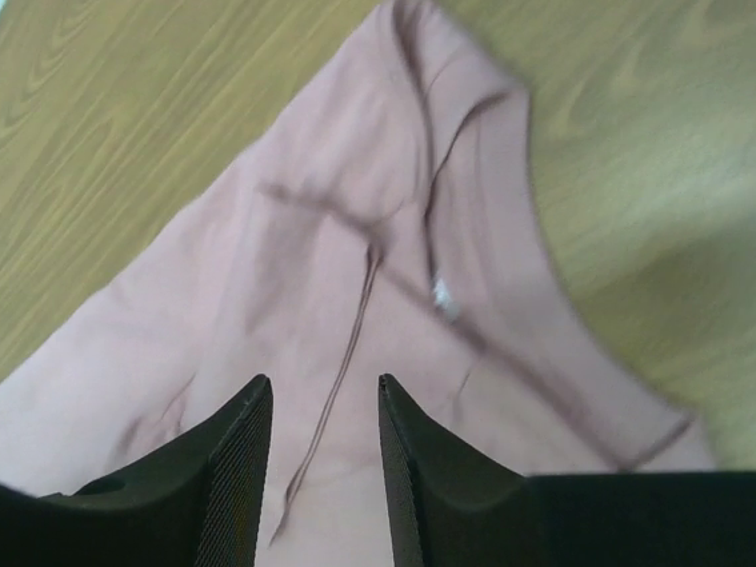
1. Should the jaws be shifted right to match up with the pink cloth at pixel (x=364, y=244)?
Yep
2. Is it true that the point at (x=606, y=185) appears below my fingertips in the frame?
Nope.
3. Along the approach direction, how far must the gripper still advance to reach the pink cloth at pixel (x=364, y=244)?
Along the gripper's pointing direction, the pink cloth at pixel (x=364, y=244) lies ahead of the fingertips by 86 millimetres.
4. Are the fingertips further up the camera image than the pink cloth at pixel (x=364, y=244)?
Nope.
